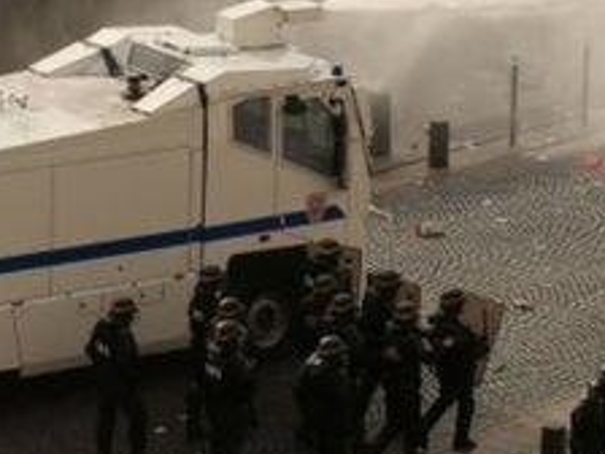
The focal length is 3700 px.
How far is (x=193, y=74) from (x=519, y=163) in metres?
8.16

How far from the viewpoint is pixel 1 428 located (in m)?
30.5

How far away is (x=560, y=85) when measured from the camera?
41744 mm

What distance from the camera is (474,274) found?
114 ft

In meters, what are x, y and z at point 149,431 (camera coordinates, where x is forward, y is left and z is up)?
(30.52, 1.25, -1.67)

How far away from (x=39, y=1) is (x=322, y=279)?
14.9m

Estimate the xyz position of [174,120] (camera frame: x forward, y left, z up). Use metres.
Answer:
(30.76, 1.06, 0.88)

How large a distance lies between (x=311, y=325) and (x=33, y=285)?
233cm

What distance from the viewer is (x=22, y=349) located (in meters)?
30.5

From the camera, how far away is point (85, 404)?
31071 millimetres

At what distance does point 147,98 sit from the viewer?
1222 inches

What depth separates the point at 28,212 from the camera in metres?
30.2

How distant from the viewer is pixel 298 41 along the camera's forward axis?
137 ft

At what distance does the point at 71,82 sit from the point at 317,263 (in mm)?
2729

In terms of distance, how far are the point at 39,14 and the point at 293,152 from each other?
12.8m

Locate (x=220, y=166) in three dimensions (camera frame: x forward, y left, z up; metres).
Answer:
(31.12, 0.69, 0.51)

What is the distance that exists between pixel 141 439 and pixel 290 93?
373 cm

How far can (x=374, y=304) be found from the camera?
2976cm
